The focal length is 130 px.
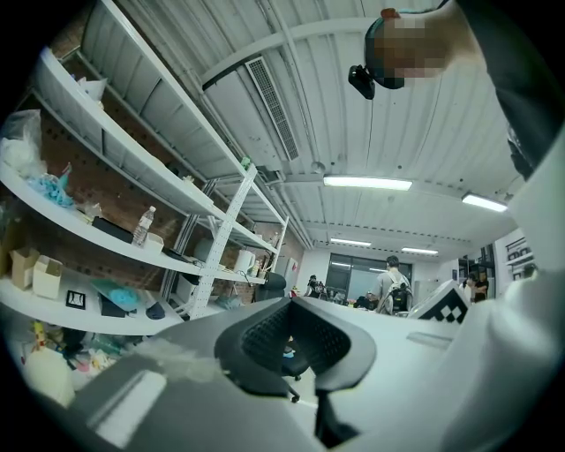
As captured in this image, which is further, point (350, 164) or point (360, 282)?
point (360, 282)

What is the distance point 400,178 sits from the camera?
4.263 feet

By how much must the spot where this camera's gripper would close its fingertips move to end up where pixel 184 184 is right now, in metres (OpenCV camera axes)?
(-0.565, -0.297, 0.498)

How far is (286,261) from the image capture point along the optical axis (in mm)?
2417

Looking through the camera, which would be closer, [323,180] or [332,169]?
[323,180]

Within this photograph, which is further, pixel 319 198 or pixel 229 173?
pixel 319 198

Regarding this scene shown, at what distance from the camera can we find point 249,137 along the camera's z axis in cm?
142.3

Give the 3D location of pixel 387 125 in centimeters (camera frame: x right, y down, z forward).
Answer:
(115.3, -118.8, 107.1)

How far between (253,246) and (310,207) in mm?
1824

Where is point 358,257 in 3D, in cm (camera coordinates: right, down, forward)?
(285.1, 110.9, 480.5)

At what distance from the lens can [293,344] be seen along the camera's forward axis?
1.091 m

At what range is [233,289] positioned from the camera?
177.5 cm

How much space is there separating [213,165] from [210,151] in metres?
0.181

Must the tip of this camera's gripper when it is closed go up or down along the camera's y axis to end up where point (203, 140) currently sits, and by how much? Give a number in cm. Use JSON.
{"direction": "up", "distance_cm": 70.9}

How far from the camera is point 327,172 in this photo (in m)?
2.035

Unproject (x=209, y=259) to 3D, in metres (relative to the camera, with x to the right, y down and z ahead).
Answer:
(-0.523, 0.210, 0.823)

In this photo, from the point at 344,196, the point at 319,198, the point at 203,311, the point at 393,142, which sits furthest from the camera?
the point at 319,198

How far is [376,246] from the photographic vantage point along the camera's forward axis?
4.215 metres

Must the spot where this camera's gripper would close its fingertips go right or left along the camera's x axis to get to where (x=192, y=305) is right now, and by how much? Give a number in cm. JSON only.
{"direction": "left", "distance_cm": 66.4}

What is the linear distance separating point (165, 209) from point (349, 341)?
1.505 m

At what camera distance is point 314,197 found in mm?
2763

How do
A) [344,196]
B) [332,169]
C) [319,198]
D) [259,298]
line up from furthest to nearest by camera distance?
[319,198]
[344,196]
[332,169]
[259,298]

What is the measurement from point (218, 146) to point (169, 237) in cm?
96.9

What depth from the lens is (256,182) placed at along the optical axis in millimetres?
2205

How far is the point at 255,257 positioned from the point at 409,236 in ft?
12.724

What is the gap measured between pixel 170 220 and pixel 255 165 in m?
1.370

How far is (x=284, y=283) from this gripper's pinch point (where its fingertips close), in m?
1.401
